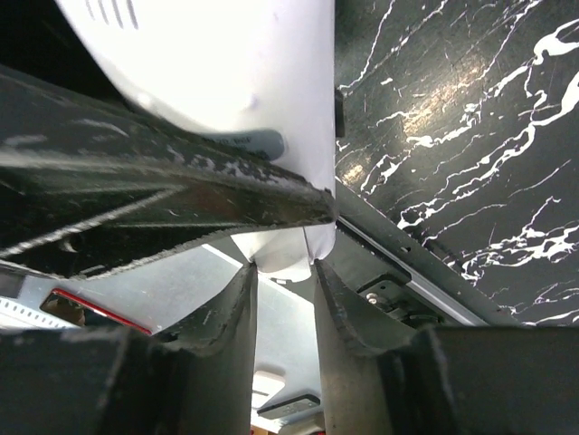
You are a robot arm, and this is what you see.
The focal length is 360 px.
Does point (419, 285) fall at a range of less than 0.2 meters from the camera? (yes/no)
No

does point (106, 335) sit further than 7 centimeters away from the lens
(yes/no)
No

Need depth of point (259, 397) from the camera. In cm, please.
66.4 centimeters

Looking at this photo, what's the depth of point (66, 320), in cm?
54.1 centimeters

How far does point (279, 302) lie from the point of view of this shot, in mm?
472 millimeters

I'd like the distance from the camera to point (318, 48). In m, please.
0.061 meters

